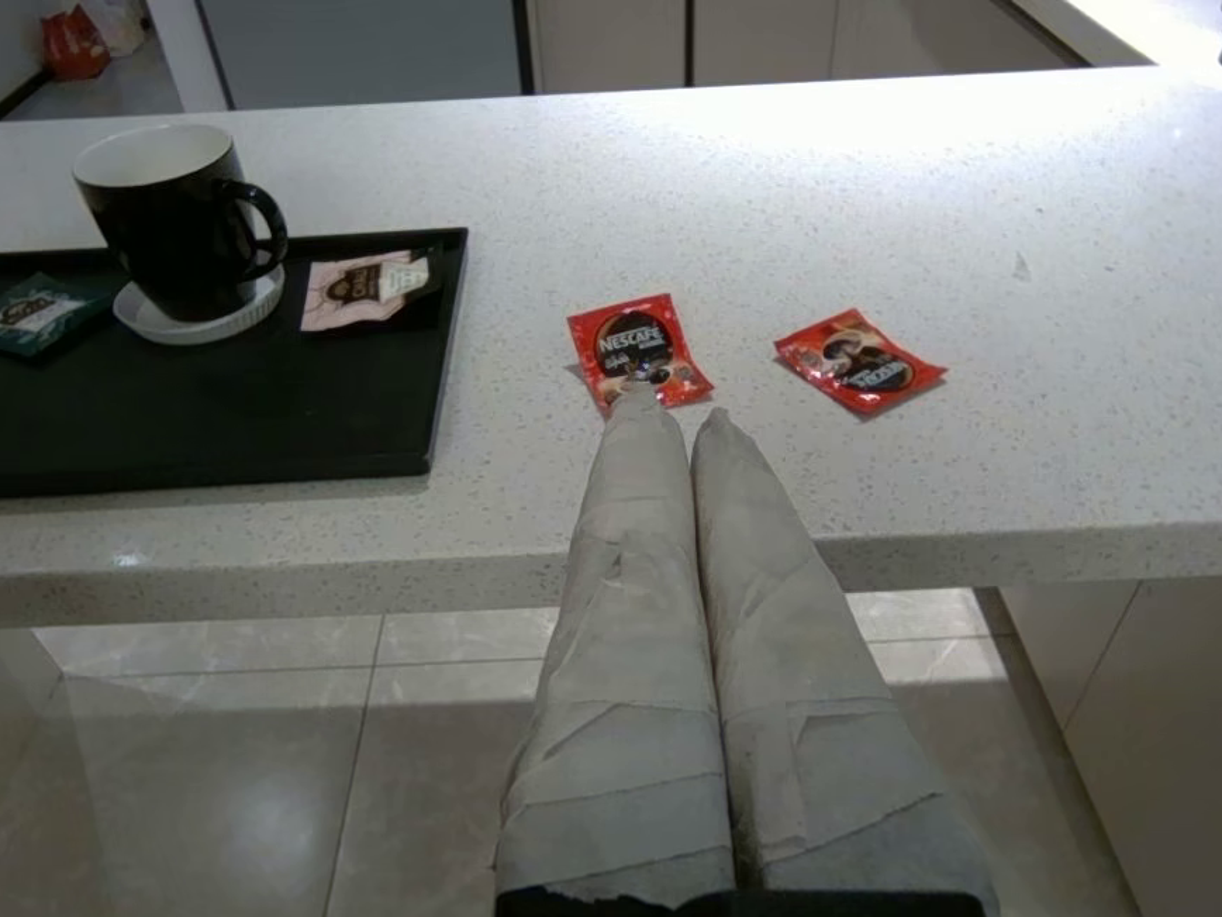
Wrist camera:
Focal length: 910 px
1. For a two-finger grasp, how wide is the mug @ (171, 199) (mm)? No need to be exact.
88
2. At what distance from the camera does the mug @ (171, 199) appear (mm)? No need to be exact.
505
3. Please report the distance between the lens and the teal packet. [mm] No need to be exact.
580
